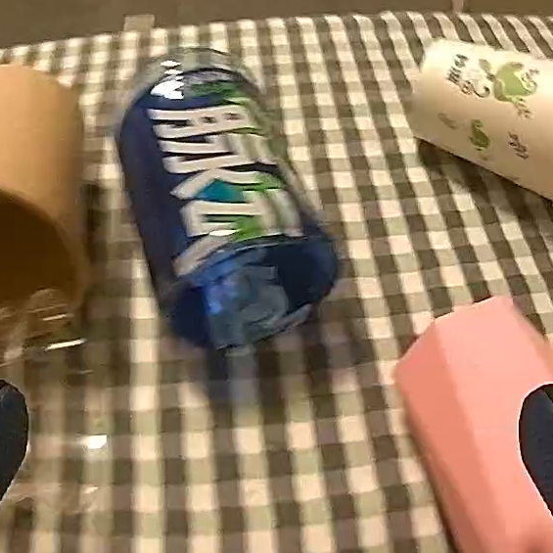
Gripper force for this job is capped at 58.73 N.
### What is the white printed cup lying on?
A checkered cloth

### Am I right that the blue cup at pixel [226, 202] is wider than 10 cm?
no

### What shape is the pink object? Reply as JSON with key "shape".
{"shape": "faceted prism"}

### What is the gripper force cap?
58.73 N

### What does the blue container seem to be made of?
Clear blue plastic

